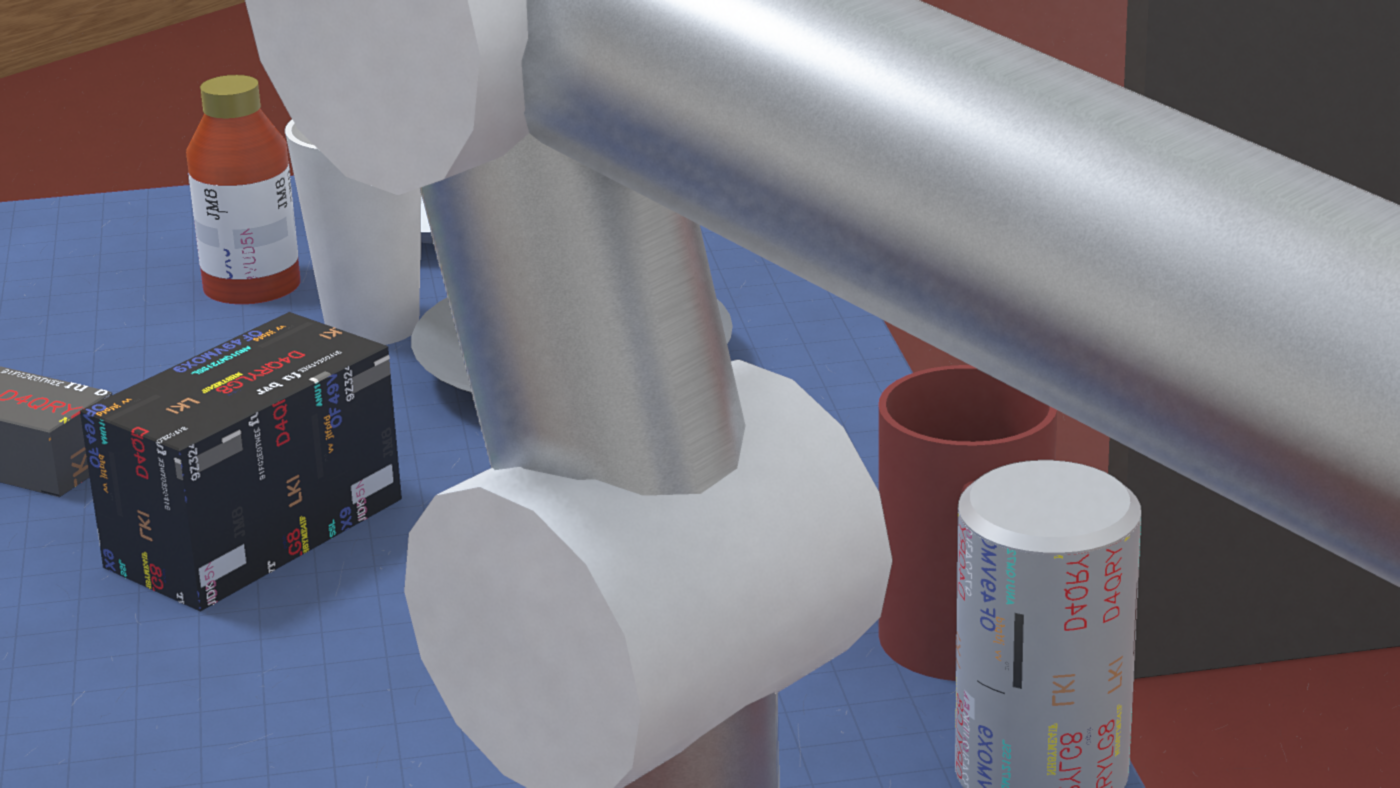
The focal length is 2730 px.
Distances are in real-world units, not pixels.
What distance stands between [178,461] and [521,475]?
39.8 cm

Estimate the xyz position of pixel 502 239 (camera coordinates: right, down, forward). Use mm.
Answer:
(-55, -43, 760)

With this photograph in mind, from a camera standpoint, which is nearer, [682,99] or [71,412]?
[682,99]

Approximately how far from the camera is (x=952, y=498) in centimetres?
107.1

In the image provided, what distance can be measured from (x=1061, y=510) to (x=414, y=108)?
0.34 meters

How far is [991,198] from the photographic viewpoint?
631mm

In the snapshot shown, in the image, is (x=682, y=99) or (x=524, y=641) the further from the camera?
(x=524, y=641)

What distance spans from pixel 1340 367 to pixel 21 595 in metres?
0.76

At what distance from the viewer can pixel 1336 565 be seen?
2.63 m

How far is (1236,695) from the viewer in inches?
103.34

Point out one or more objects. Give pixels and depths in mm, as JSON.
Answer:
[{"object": "box", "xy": [242, 458], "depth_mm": 1170}, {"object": "cup", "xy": [359, 246], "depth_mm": 1379}]

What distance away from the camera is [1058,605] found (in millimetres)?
973

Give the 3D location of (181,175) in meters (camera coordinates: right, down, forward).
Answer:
(-0.747, -0.315, 3.925)

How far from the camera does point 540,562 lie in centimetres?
76.8

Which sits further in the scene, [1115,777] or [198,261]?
[198,261]

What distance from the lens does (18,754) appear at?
1081 mm

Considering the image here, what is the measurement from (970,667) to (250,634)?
1.076ft

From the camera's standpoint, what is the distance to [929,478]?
3.513ft
